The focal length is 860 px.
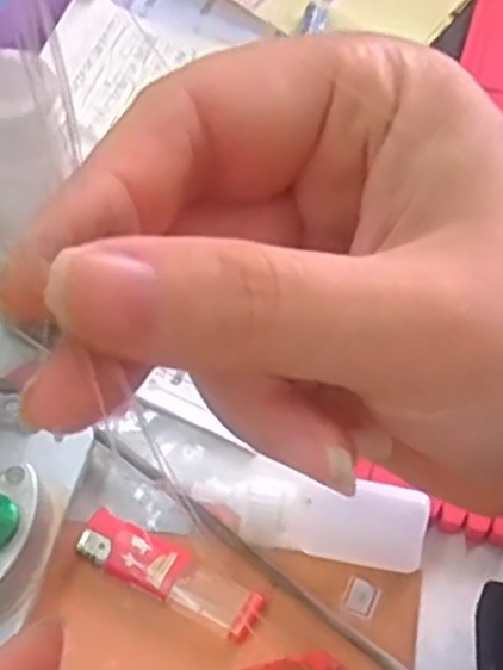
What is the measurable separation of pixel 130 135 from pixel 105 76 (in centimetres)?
37.0

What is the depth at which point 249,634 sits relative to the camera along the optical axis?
34.3 centimetres

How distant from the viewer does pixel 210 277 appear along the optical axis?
129 mm

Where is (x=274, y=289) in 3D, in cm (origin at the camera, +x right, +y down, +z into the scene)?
(0.4, -0.6, 13.0)

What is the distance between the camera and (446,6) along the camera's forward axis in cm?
54.5

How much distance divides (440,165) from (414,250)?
0.65 inches

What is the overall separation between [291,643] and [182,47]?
336 mm

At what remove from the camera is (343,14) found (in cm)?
53.9

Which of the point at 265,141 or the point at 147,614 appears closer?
the point at 265,141

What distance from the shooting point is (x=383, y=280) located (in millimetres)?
138

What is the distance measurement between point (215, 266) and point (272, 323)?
12 mm

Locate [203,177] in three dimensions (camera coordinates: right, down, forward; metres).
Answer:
(-0.008, -0.025, 0.149)

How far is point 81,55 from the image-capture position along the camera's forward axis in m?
0.497

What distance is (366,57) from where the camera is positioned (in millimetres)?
153

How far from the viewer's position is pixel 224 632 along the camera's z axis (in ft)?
1.125

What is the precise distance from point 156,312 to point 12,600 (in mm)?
251

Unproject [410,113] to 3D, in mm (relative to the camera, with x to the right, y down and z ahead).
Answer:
(27, -36, 153)

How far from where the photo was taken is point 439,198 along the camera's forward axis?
0.150 metres

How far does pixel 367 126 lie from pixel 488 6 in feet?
1.360
